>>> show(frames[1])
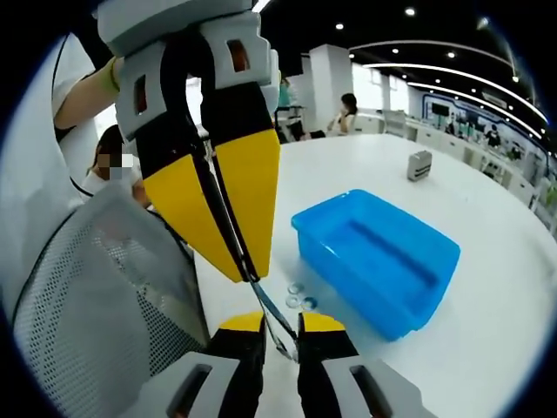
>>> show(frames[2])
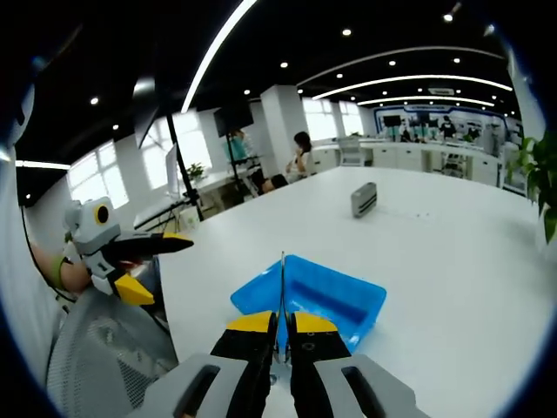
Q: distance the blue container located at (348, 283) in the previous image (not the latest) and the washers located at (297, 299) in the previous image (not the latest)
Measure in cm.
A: Just about 5.6 centimeters.
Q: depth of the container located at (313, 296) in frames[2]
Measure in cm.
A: I'd say 25.8 centimeters.
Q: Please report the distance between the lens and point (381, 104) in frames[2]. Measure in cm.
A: 486.6 centimeters or so.
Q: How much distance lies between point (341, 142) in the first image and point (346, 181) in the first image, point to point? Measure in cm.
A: Roughly 43.6 centimeters in a straight line.
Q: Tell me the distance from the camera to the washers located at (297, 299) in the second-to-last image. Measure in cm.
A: It's 17.5 centimeters away.
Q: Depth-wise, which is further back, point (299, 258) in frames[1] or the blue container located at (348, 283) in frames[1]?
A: Point (299, 258) in frames[1].
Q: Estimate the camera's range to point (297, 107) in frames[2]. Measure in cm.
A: That's 367.3 centimeters.
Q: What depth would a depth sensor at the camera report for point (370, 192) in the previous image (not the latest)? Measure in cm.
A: Estimated at 33.7 centimeters.
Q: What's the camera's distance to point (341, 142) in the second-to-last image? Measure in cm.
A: That's 71.4 centimeters.
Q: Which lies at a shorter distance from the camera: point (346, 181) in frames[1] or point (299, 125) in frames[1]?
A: Point (346, 181) in frames[1] is closest.
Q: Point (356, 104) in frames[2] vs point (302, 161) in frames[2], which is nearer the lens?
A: Point (302, 161) in frames[2] is closest.
